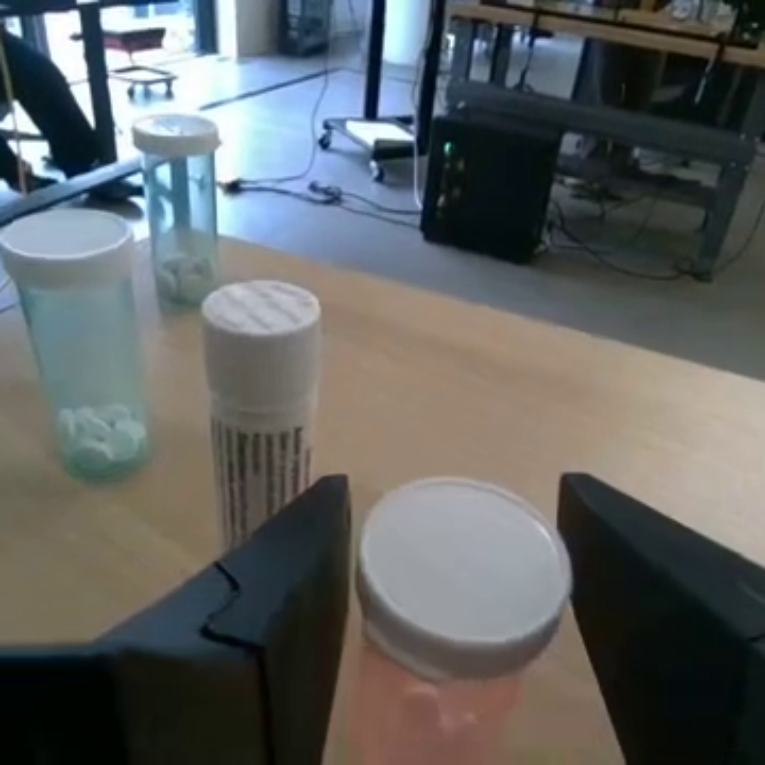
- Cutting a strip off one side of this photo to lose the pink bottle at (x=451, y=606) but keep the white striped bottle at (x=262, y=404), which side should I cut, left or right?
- Right.
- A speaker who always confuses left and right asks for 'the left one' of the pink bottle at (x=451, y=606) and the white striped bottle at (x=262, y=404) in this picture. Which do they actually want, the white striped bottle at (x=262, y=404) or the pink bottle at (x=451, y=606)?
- The pink bottle.
